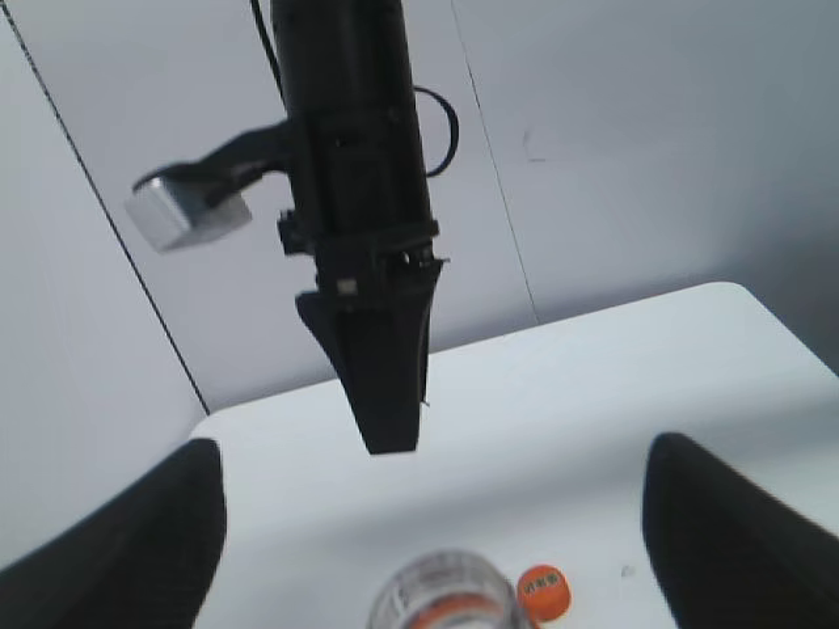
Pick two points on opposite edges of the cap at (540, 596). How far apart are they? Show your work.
Physical size ≈ 2.9 cm
Opposite edges: (523, 607), (567, 579)
Size in the image = √((567 − 523)² + (607 − 579)²) = 52 px
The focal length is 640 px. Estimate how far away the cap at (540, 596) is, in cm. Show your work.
Distance = focal length × physical size / size in the image = 640 × 2.9 / 52 = 35.7 cm
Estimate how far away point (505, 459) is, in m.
0.49
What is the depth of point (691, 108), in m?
0.59
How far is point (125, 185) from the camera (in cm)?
63.4
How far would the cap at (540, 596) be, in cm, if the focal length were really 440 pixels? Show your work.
Distance = focal length × physical size / size in the image = 440 × 2.9 / 52 = 24.5 cm
